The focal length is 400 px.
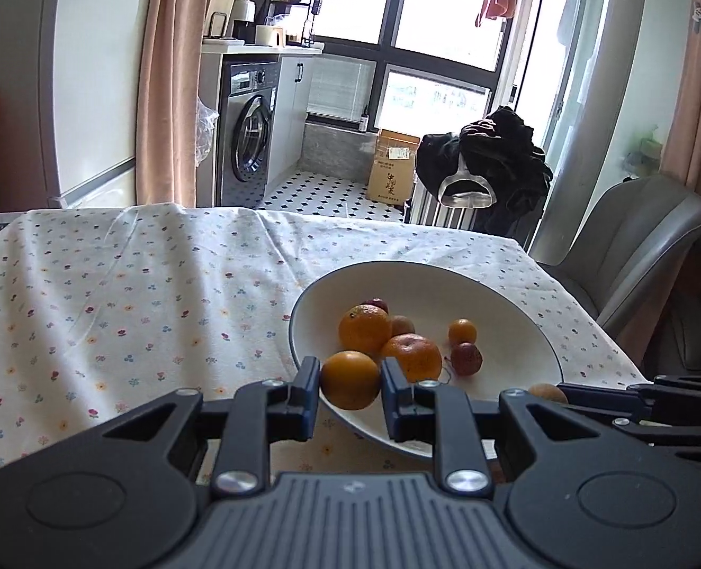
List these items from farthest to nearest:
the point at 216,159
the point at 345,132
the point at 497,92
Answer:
the point at 345,132, the point at 497,92, the point at 216,159

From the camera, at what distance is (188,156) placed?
3.871 ft

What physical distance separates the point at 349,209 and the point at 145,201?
4.750ft

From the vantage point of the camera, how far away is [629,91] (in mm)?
913

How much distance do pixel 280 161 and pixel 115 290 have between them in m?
2.230

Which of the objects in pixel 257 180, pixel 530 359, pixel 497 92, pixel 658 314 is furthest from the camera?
pixel 497 92

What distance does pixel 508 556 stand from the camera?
1.64 inches

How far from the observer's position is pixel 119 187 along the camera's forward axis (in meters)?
0.975

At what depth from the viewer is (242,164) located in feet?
5.832

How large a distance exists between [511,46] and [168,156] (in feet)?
7.164

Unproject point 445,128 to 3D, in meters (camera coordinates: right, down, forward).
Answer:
(0.677, -1.116, 2.607)

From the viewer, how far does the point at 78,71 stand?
2.166 ft

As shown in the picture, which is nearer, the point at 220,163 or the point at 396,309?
the point at 396,309

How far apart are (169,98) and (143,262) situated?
890 mm

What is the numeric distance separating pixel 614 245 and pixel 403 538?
1.264 metres

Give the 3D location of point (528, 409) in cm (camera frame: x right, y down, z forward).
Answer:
(4.3, 3.1, 8.5)

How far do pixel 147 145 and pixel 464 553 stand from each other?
1253 millimetres

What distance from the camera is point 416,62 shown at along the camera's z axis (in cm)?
237.0

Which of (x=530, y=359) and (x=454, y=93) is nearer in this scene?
(x=530, y=359)

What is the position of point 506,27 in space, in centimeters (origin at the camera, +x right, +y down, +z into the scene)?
(101.7, -166.7, 201.3)

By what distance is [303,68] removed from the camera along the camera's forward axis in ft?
7.367

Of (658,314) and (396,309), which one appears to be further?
(658,314)

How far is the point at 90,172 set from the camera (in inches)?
33.04
